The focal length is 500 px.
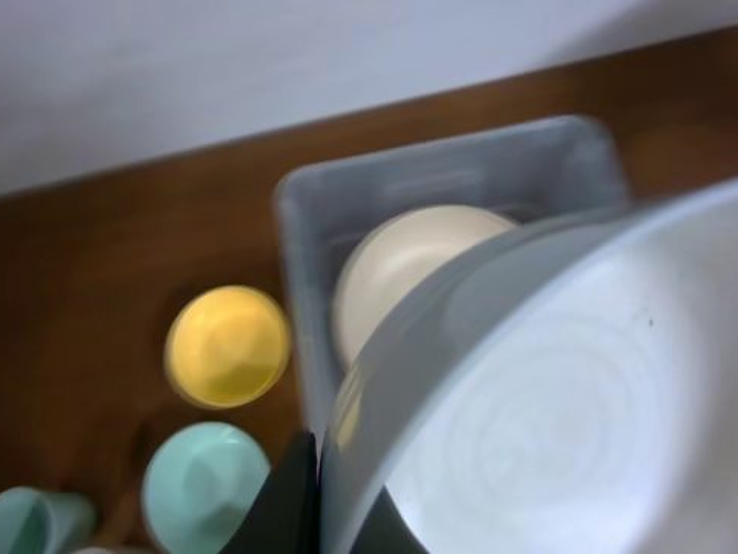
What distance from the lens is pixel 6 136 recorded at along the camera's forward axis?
20.80 inches

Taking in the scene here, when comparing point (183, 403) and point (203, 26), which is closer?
point (203, 26)

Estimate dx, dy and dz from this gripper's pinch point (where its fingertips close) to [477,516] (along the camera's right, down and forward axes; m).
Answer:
(0.036, 0.028, 0.037)

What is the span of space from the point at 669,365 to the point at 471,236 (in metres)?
0.364

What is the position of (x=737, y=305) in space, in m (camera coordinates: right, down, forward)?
(0.089, 0.007, 0.127)

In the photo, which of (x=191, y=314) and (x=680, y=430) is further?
(x=191, y=314)

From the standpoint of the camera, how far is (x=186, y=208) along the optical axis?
1.945ft

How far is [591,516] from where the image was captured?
14.0cm

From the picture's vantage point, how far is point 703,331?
13.1 centimetres

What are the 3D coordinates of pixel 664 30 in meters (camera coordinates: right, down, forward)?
(0.345, -0.289, 0.608)

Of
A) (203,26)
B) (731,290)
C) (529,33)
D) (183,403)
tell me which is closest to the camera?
(731,290)

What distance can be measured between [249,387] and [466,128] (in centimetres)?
38.8

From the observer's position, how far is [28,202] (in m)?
0.610

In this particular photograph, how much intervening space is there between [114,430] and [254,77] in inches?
16.06

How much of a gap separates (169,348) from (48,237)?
0.816 ft

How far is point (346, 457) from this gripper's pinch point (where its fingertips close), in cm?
1.9

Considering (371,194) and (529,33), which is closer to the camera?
(371,194)

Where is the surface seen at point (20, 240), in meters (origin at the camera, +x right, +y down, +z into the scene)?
(-0.440, -0.046, 0.593)

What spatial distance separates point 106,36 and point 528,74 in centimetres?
47.3

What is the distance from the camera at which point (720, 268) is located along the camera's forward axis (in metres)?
0.122

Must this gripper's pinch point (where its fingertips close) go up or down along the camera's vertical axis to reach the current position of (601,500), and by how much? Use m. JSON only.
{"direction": "down", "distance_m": 0.027}

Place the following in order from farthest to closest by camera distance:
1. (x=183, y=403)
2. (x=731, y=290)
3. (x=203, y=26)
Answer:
(x=183, y=403) → (x=203, y=26) → (x=731, y=290)

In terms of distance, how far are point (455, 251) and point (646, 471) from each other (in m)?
0.371

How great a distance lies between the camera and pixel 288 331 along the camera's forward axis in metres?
0.529

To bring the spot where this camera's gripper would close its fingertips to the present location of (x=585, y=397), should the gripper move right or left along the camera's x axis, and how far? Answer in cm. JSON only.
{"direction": "right", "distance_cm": 6.3}

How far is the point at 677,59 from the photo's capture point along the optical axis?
2.023 ft

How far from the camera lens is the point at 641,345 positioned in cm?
13.1
